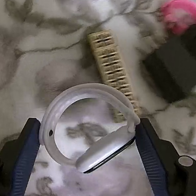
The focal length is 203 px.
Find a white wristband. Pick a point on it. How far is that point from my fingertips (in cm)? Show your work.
Where the fingertips would meet: pixel (86, 123), depth ≈ 13.1 cm
White wristband: pixel (103, 153), depth ≈ 10.8 cm
Ahead = object depth − fingertip depth = 10.8 − 13.1 = -2.3 cm
Right of the fingertips ≈ 1.0 cm
Down from the fingertips ≈ 1.2 cm
Total distance = √(ahead² + right² + down²) = √((-2.3)² + 1.0² + 1.2²) = 2.8 cm
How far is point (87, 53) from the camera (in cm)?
18.6
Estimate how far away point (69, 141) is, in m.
0.16
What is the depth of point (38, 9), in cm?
18.9
